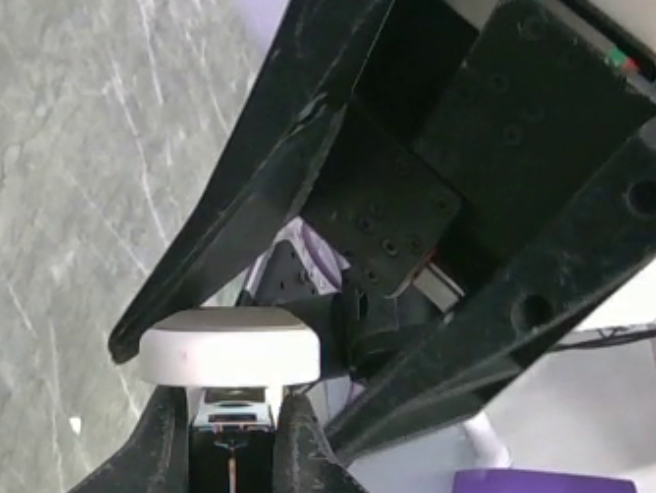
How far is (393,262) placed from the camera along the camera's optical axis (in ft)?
0.718

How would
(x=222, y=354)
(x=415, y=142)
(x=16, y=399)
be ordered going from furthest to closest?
(x=16, y=399) → (x=415, y=142) → (x=222, y=354)

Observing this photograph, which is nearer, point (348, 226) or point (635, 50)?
point (635, 50)

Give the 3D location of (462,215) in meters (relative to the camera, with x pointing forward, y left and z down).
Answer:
(0.197, -0.033, -0.008)

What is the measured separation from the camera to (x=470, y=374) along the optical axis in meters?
0.175

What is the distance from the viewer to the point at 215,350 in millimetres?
120

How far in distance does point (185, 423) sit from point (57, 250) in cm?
31.0

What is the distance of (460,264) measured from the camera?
0.680 ft

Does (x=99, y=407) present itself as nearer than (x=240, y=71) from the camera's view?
Yes

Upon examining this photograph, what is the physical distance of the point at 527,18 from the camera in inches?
6.48

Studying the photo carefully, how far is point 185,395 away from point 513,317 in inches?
3.02

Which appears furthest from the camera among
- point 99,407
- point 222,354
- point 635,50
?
point 99,407

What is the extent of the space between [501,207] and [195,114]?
1.376 feet

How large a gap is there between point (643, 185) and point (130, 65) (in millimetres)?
419

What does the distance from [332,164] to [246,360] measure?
105 mm

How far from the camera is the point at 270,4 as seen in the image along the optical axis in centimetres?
70.7

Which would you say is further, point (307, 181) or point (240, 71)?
point (240, 71)

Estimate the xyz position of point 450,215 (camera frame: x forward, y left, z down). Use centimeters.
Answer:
(19.9, -3.1, -0.8)

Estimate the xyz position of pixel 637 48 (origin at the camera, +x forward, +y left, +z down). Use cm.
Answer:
(16.6, -6.3, -4.0)

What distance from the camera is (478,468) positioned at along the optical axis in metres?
0.932

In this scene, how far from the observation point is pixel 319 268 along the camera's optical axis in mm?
647

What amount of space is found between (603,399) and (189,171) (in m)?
0.721

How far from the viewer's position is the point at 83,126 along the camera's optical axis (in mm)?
449
